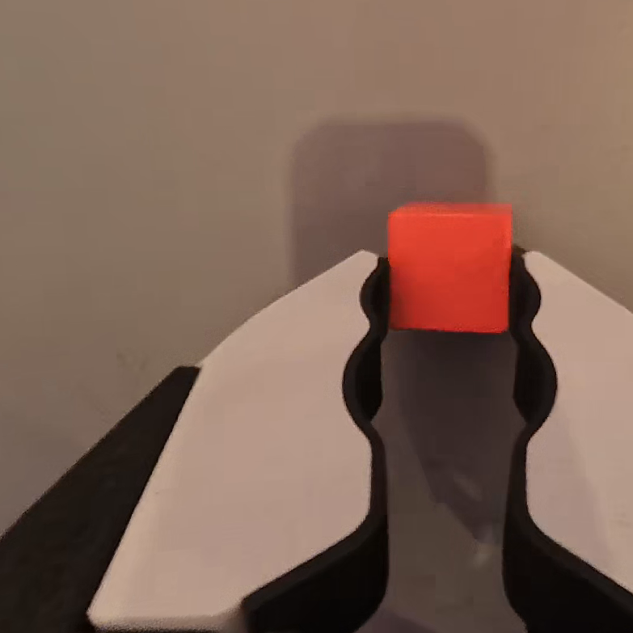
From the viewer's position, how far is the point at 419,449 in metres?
0.171

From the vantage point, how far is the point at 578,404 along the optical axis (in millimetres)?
83

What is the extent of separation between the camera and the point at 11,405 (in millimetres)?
213

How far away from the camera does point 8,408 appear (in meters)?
0.214

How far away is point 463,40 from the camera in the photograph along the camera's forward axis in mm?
141

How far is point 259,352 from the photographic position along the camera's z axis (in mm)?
102
